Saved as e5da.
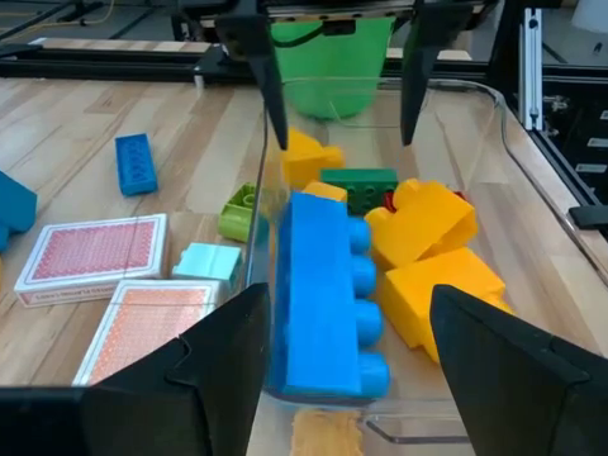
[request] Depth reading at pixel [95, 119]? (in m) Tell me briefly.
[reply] About 0.497 m.
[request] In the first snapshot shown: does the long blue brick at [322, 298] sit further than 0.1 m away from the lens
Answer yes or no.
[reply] Yes
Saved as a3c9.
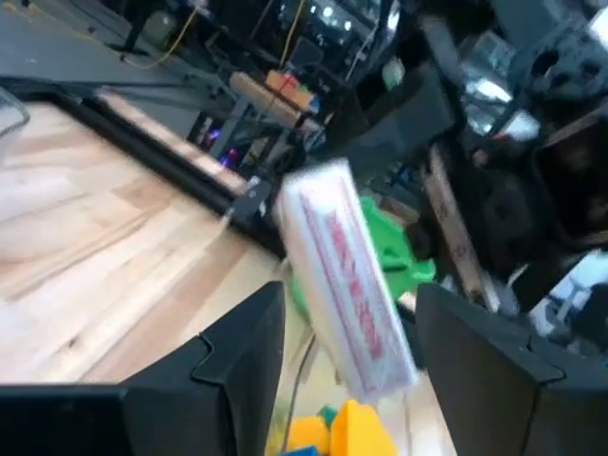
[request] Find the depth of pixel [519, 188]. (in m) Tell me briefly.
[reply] That's 0.173 m.
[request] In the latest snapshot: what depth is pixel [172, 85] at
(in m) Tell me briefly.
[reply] The depth is 4.446 m.
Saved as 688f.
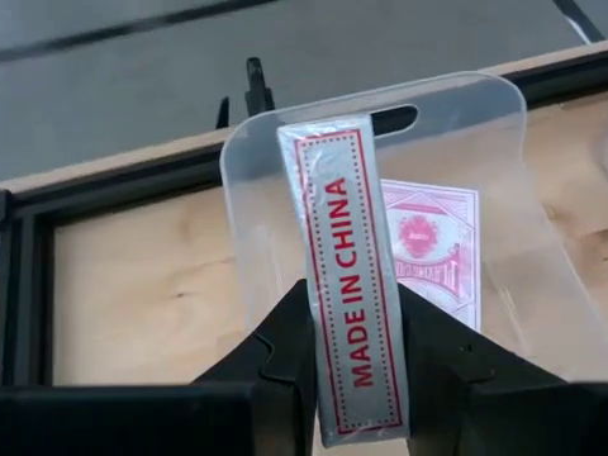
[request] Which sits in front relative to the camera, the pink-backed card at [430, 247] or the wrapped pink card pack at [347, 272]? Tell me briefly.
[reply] The wrapped pink card pack is closer to the camera.
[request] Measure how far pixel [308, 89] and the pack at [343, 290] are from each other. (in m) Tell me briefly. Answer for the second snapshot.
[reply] Looks like 1.994 m.
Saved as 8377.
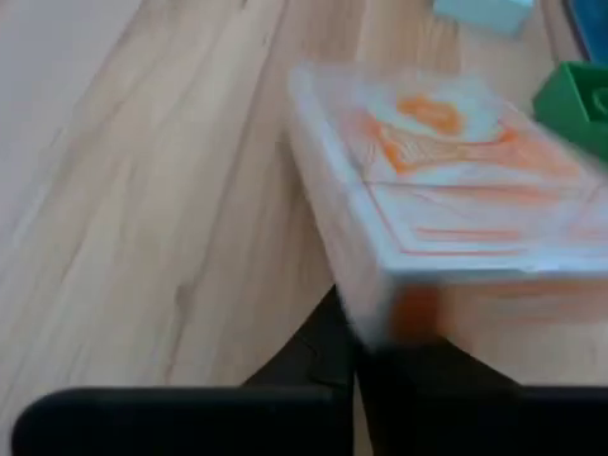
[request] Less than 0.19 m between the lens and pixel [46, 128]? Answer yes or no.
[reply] Yes
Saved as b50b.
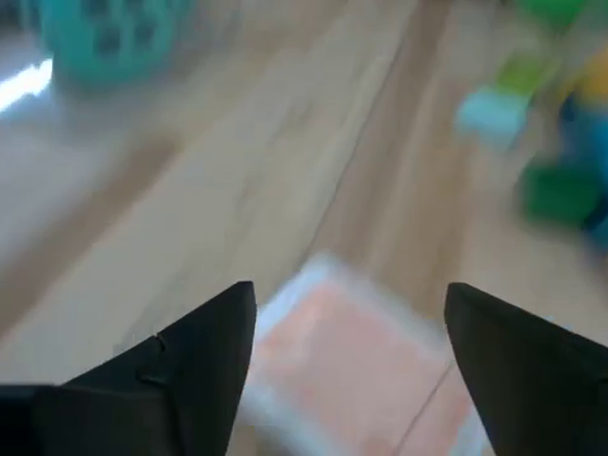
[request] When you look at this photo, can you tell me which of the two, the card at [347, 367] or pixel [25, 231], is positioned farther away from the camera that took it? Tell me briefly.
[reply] Pixel [25, 231], I'd say.
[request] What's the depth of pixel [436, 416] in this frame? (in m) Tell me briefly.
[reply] Roughly 0.157 m.
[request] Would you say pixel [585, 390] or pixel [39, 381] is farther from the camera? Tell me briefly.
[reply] The more distant is pixel [39, 381].
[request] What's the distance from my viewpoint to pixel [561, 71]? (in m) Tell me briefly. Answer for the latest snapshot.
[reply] It's roughly 0.350 m from the lens.
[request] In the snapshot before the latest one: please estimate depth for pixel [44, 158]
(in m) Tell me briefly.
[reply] Roughly 0.109 m.
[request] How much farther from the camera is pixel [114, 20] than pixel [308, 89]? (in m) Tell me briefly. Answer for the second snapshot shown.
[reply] Pixel [114, 20] sits 3.047 m further back.
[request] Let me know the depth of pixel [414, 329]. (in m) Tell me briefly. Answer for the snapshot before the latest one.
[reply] Its depth is about 0.079 m.
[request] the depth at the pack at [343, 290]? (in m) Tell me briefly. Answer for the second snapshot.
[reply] Close to 0.114 m.
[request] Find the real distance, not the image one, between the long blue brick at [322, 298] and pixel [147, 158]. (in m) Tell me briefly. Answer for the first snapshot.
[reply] Looks like 0.262 m.
